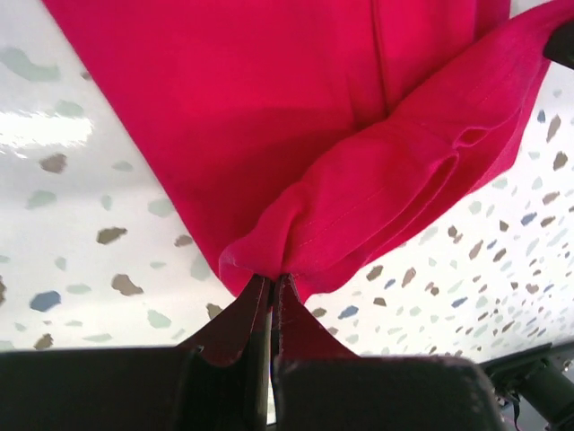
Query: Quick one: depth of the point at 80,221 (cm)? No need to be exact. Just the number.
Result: 17
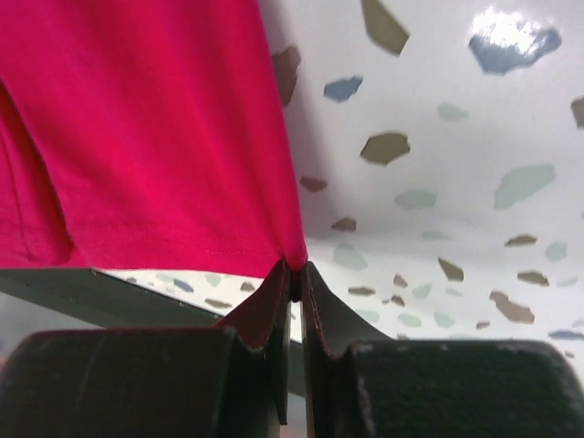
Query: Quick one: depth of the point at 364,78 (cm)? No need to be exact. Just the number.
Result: 10
